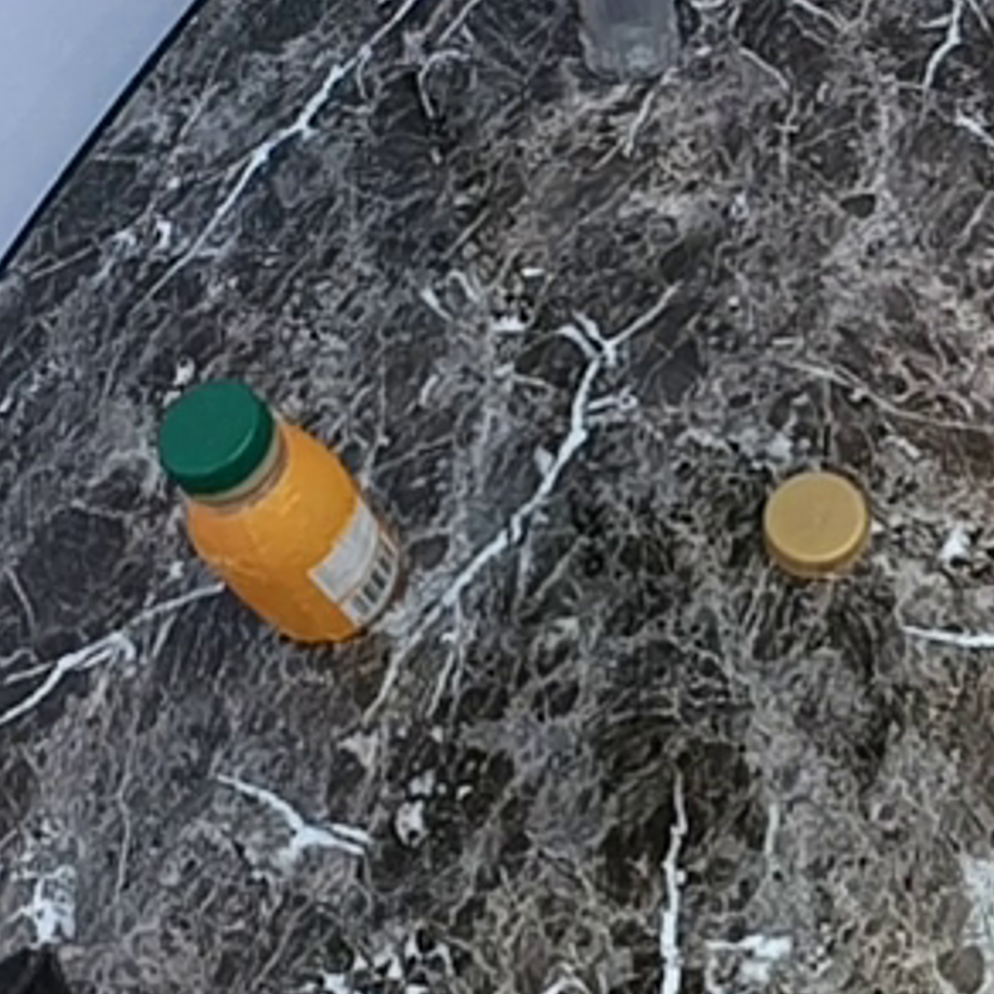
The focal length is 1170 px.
> Suppose the short orange bottle at pixel <284, 525> and the tan-brown cap at pixel <815, 515> swapped positions. From the camera's view, which side of the tan-brown cap at pixel <815, 515> would the short orange bottle at pixel <284, 525> sit on, left or right?
right
> Making a two-panel strip of the tan-brown cap at pixel <815, 515> and the short orange bottle at pixel <284, 525> arranged as they are in the photo, which panel goes on the left, the tan-brown cap at pixel <815, 515> or the short orange bottle at pixel <284, 525>?
the short orange bottle
